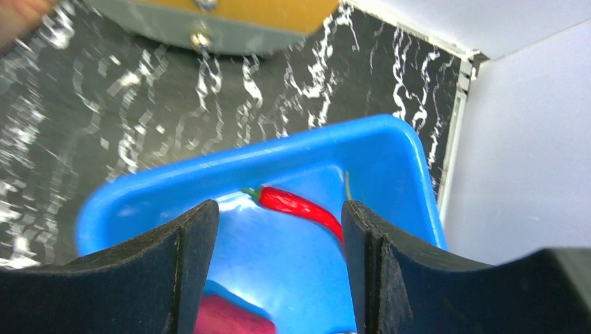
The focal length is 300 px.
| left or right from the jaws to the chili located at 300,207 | right |
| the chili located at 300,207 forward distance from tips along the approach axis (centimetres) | 11.4 |
